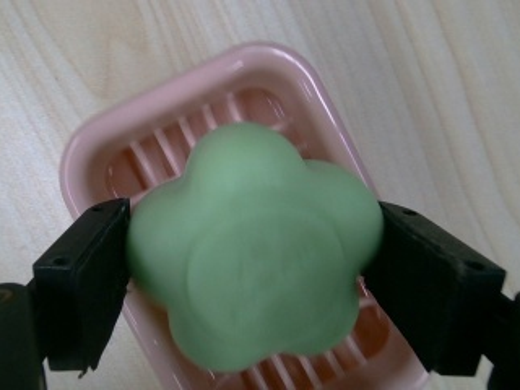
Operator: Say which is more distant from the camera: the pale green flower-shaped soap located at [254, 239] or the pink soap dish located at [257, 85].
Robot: the pink soap dish
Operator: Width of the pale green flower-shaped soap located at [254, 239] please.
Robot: approximately 0.051 m
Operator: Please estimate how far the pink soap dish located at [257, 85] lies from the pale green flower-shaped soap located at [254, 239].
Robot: approximately 0.060 m
